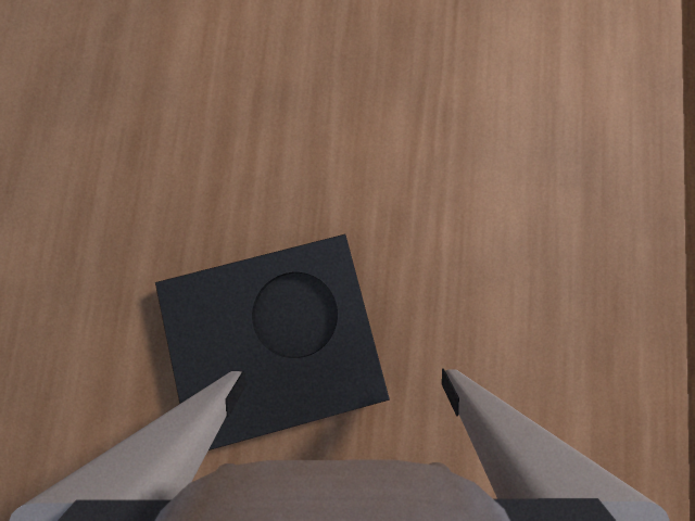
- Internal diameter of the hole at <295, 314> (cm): 3.6
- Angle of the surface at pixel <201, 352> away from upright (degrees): 90
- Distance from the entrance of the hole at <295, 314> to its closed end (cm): 0.5
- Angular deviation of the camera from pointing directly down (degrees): 7
